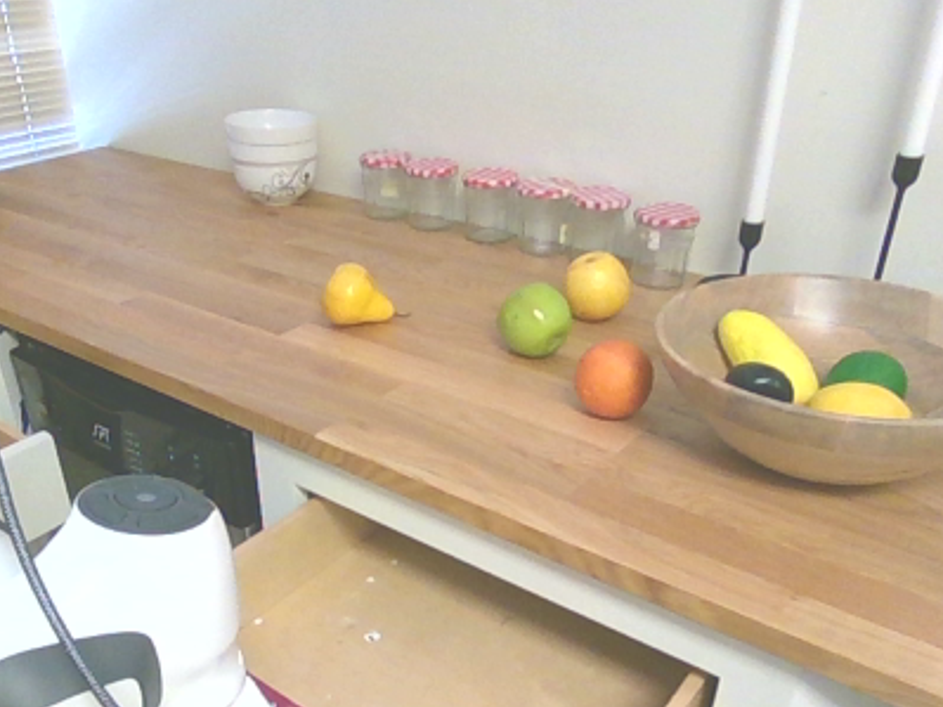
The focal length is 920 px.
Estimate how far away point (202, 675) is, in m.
0.512
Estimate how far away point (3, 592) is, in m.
0.450
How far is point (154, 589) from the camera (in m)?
0.467
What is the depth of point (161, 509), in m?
0.471
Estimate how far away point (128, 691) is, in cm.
46.0
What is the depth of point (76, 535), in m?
0.459
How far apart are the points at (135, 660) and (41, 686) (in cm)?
4.7
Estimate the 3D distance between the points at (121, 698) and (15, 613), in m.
0.066
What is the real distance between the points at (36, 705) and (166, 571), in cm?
8.8
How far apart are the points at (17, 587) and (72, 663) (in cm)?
4.8
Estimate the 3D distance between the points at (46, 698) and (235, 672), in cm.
13.4
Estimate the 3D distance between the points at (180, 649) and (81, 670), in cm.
6.4
